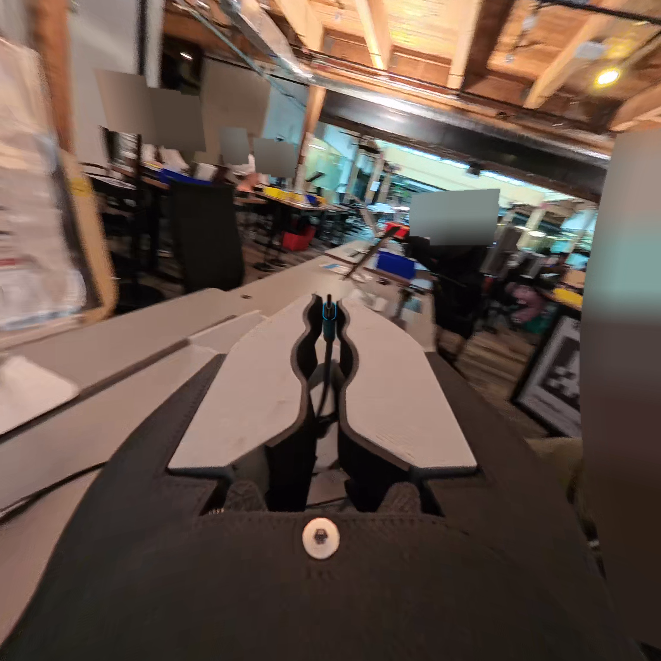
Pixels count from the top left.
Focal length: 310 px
Question: Pixel <107, 57> is how far from the camera? Reply in plain English.
Answer: The depth at pixel <107, 57> is 400.9 cm.

Question: Which is nearer to us in this shot, pixel <546, 442> or pixel <450, 595>? Reply in plain English.
Answer: Measured from the camera, the closer of pixel <546, 442> and pixel <450, 595> is pixel <450, 595>.

Question: From where this photo was taken, how far away is pixel <554, 356>? Reply in plain English.
Answer: Pixel <554, 356> is at a depth of 78.7 cm.

Question: From this vantage point, how far off is pixel <52, 383>? Reply in plain English.
Answer: Pixel <52, 383> sits 48.1 cm from the camera.

